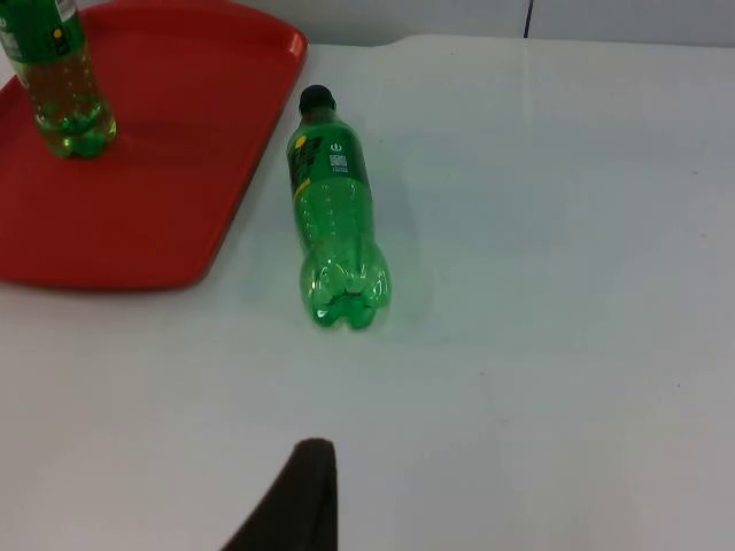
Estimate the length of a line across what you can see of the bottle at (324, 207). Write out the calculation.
Actual size ≈ 5.5 cm
Endpoints: (295, 211), (371, 203)
Size in pixels = √((371 − 295)² + (211 − 203)²) = 76 px
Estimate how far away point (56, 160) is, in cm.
60.4
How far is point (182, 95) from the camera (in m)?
0.662
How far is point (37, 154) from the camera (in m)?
0.608
